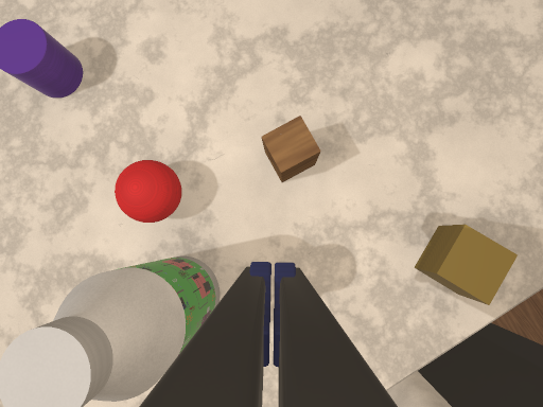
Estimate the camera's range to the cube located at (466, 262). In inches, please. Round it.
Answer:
Roughly 8 inches.
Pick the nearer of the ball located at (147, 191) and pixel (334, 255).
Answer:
The ball located at (147, 191) is the nearer one.
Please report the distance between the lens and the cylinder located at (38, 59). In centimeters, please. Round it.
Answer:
Around 21 centimeters.
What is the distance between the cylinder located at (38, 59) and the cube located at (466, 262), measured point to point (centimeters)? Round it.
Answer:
30 centimeters or so.
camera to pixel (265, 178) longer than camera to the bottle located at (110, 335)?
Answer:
yep
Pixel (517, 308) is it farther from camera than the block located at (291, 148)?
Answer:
yep
